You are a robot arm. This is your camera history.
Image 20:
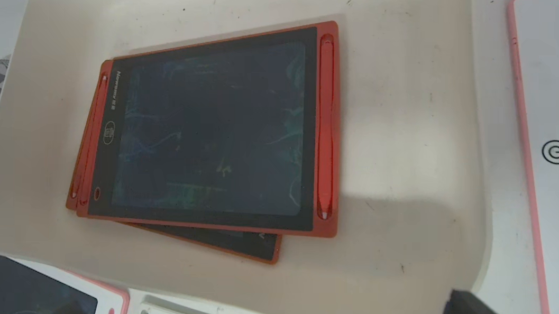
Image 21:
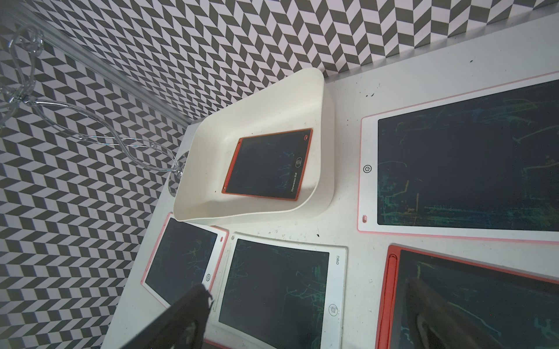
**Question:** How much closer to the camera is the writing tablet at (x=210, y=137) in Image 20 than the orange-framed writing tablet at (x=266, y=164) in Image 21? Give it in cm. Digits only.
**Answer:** 14.1

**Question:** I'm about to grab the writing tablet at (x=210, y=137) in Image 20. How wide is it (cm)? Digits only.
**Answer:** 14.7

